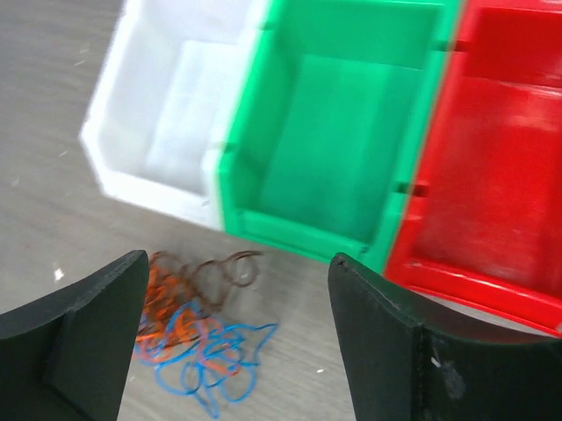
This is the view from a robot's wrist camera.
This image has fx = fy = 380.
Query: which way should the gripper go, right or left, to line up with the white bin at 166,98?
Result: left
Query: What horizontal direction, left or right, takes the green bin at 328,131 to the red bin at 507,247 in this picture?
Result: right
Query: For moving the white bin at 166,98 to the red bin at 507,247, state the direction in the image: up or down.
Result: down
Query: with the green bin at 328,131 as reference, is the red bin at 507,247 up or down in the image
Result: down
